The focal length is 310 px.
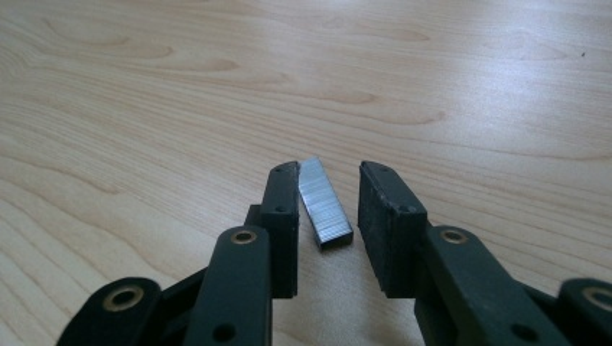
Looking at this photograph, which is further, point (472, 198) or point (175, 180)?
point (175, 180)

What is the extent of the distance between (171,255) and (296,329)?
5.6cm

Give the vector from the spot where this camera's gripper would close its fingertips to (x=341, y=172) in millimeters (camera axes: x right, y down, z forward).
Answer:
(6, -7, 21)

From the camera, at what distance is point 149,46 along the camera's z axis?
20.8 cm

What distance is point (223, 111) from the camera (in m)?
0.163

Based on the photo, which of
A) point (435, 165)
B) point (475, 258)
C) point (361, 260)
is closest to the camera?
point (475, 258)

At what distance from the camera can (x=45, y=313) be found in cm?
11.3

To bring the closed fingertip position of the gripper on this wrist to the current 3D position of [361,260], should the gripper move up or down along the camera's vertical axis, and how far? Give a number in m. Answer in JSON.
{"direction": "down", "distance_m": 0.024}

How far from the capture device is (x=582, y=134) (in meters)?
0.129

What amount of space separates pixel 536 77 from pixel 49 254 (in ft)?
0.758

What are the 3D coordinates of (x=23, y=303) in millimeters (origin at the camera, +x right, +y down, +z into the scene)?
(-104, 49, 116)

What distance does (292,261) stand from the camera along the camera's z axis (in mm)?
73

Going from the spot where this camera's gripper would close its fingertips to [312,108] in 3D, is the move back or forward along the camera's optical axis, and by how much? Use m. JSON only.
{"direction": "forward", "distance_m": 0.044}

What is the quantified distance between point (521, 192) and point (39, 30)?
0.331 m

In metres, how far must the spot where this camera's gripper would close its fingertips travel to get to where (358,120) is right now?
0.050

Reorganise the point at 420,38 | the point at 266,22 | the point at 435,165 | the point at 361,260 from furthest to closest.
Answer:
1. the point at 266,22
2. the point at 420,38
3. the point at 435,165
4. the point at 361,260

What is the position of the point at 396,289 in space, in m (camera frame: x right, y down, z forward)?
(0.022, 0.028, 0.076)

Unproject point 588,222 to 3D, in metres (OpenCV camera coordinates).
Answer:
(0.099, 0.017, 0.108)

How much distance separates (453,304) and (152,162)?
139mm

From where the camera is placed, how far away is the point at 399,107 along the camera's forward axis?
150mm

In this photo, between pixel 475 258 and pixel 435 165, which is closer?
pixel 475 258

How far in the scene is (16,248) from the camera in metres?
0.130

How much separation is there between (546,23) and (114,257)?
244 millimetres

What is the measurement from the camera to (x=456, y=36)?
0.176m

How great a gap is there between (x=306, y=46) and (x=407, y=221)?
0.480 feet

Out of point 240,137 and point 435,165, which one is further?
point 240,137

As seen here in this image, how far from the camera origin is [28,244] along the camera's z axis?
0.428 feet
